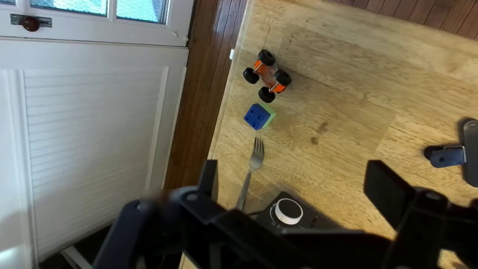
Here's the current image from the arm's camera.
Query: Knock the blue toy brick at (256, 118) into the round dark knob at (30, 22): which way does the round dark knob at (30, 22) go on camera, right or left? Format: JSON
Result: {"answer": "left"}
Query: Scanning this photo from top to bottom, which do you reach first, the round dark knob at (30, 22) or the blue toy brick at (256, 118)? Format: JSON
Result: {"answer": "the round dark knob"}
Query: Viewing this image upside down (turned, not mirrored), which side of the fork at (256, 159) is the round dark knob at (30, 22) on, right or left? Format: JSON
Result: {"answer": "right"}
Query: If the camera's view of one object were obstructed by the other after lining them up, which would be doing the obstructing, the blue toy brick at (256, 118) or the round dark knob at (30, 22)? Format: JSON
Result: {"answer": "the blue toy brick"}
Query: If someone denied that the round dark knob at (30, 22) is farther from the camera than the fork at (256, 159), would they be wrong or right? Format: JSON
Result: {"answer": "wrong"}
